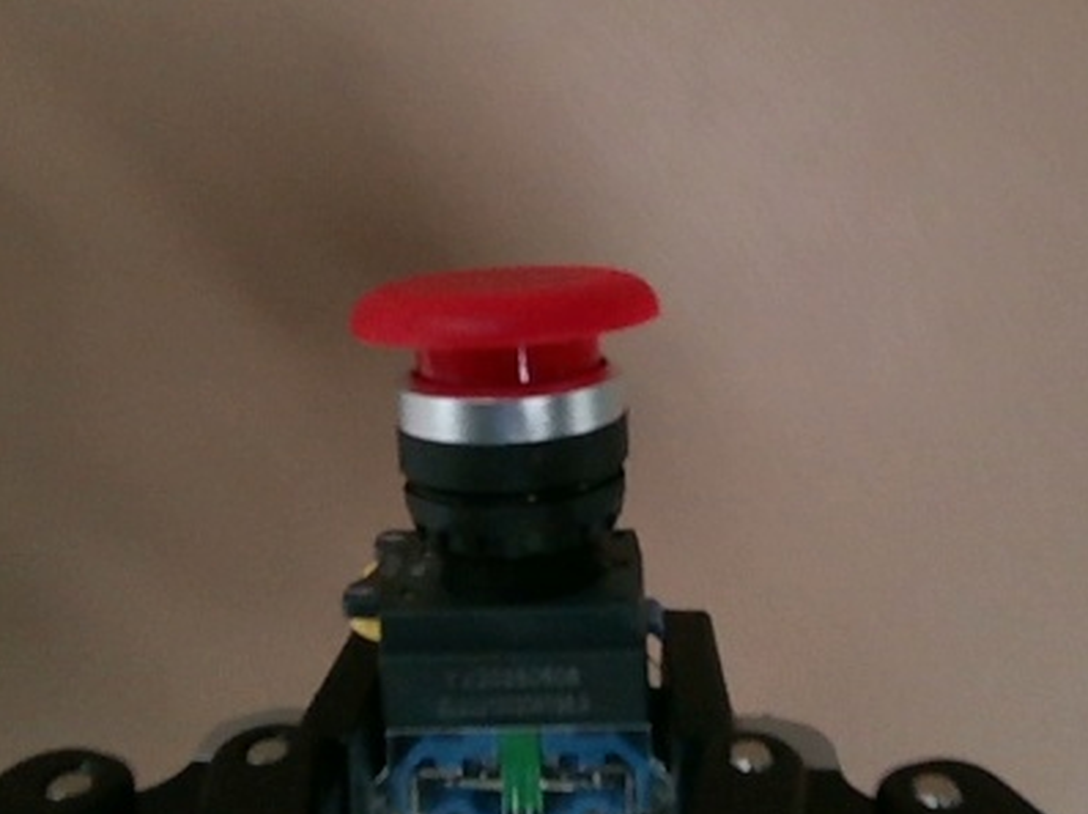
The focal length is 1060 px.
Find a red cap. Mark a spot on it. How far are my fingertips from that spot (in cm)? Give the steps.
Where the fingertips would meet: at (542, 672), depth ≈ 16.4 cm
Red cap: at (505, 308), depth ≈ 12.6 cm
Forward = object depth − fingertip depth = 12.6 − 16.4 = -3.8 cm
Right of the fingertips ≈ -0.2 cm
Down from the fingertips ≈ -5.7 cm
Total distance = √(forward² + right² + down²) = √((-3.8)² + (-0.2)² + (-5.7)²) = 6.9 cm
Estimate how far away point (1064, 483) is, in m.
0.352
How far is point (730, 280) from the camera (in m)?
0.335
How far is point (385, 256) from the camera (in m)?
0.328
